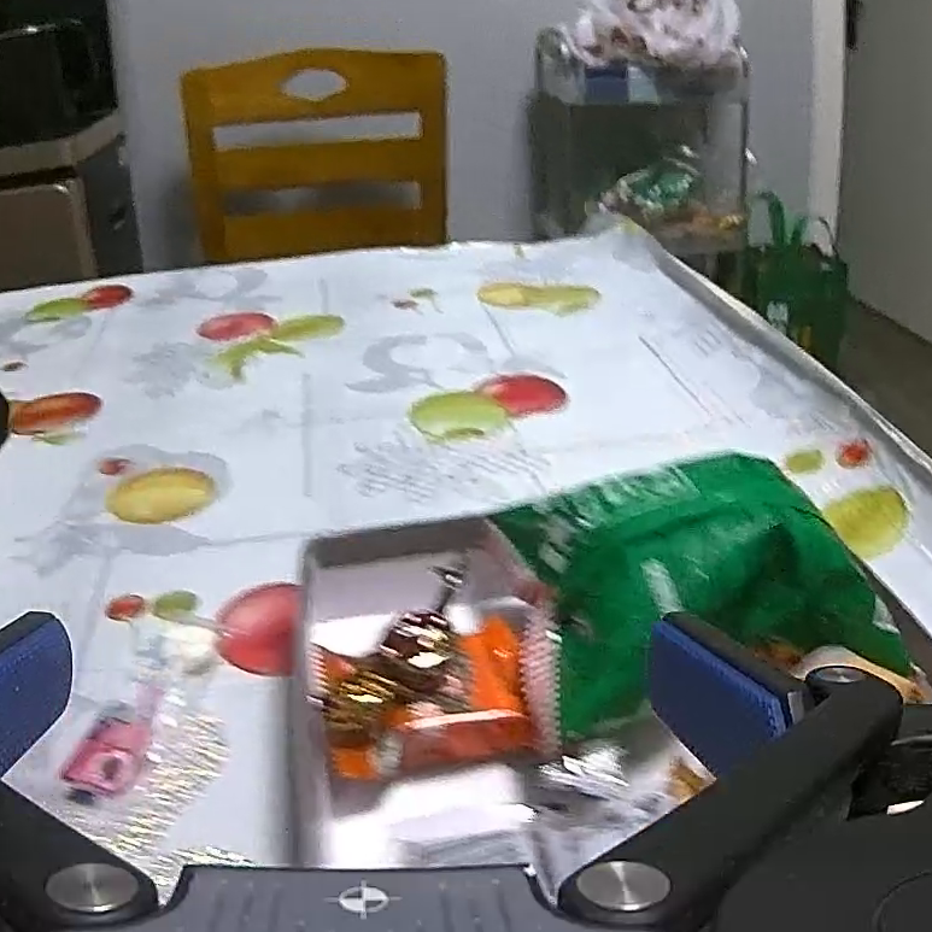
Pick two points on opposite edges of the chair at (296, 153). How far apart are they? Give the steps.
Actual size ≈ 40.7 cm
Opposite edges: (190, 163), (448, 139)
Size in the image = √((448 - 190)² + (163 - 139)²) = 259 px
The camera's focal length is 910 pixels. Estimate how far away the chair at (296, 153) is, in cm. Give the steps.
Depth = focal length · actual size / size in the image = 910 · 40.7 / 259 = 143.0 cm
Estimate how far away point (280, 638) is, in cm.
32.9
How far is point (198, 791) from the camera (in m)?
0.26
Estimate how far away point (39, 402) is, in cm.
54.3
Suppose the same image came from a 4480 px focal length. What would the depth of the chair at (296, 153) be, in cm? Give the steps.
Depth = focal length · actual size / size in the image = 4480 · 40.7 / 259 = 704.0 cm
